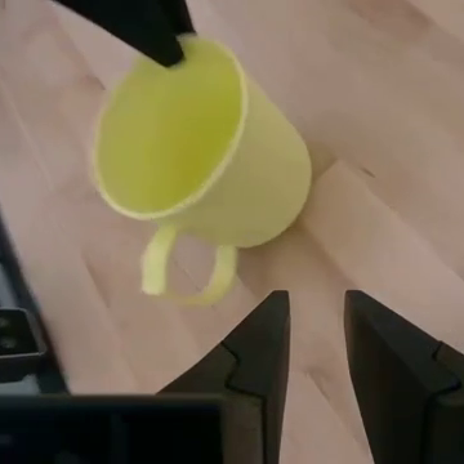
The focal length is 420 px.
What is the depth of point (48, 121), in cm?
37.1
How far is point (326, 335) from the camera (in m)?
0.22
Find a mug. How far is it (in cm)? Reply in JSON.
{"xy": [175, 108], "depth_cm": 20.9}
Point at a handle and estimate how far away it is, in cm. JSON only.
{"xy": [161, 245], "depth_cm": 17.9}
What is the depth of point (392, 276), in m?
0.21
